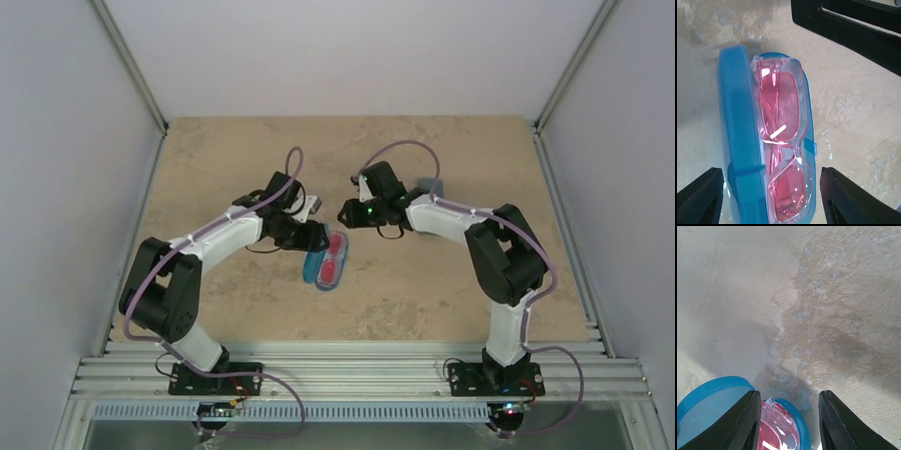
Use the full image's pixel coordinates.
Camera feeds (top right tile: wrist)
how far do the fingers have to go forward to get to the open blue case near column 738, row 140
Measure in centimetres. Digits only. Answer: 0.7
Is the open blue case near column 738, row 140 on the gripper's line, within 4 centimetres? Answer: Yes.
